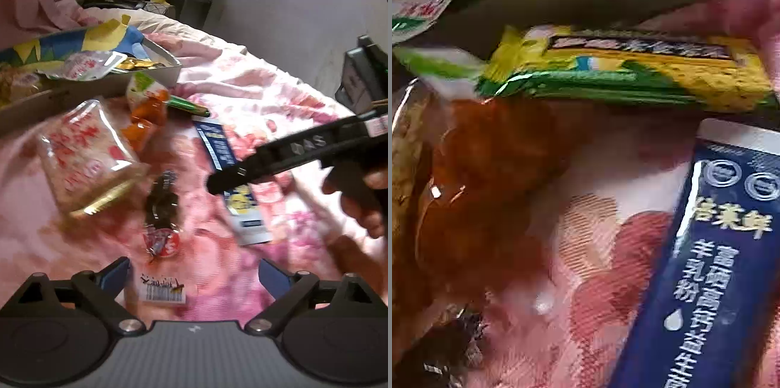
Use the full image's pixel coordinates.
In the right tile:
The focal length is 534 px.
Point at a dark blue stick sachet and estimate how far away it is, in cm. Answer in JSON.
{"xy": [719, 293], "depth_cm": 16.1}
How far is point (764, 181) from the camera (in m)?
0.171
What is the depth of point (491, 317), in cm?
19.4
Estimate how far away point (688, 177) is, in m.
0.180
